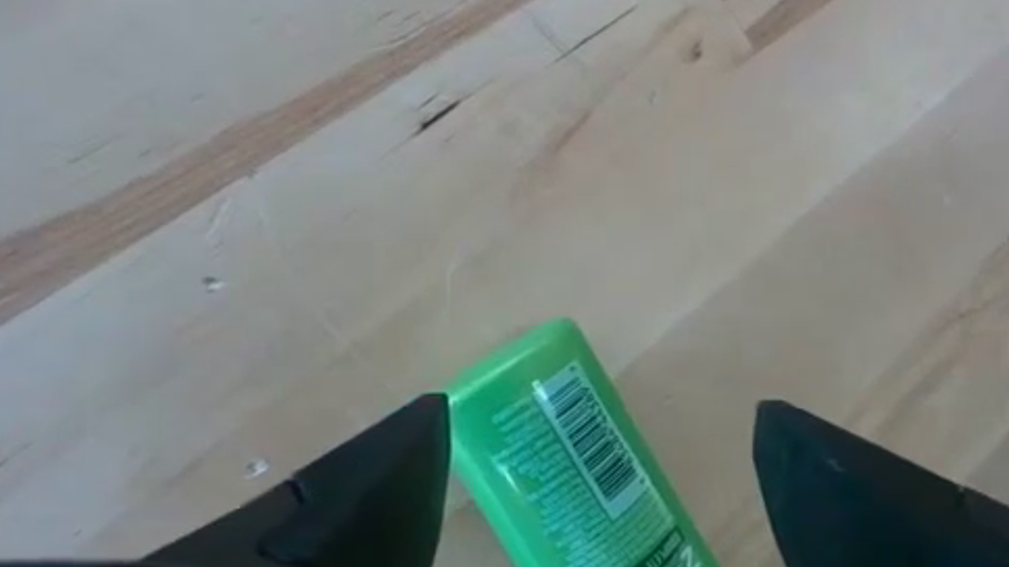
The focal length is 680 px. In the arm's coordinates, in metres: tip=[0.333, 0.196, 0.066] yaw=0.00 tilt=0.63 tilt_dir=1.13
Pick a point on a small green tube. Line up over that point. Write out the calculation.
Small green tube: pixel (593, 505)
Spot straight below the gripper: (555, 445)
Offset right in the picture ~ 0.008 m
Offset up in the picture ~ -0.012 m
Picture right, in the arm's axes = (cos(yaw), sin(yaw)) = (cos(0.00), sin(0.00)) = (1.000, 0.000)
Picture up, in the arm's axes = (-sin(yaw), cos(yaw)) = (0.000, 1.000)
Move = offset right * picture right + offset up * picture up = 0.008 * (1.000, 0.000) + (-0.012) * (0.000, 1.000) = (0.008, -0.012) m
Target = tip + move = (0.333, 0.196) + (0.008, -0.012) = (0.341, 0.184) m
Length of the move = sqrt(0.008**2 + (-0.012)**2) = 0.014 m
Lined up already (within 0.02 m)? 0.014 < 0.02, so yes
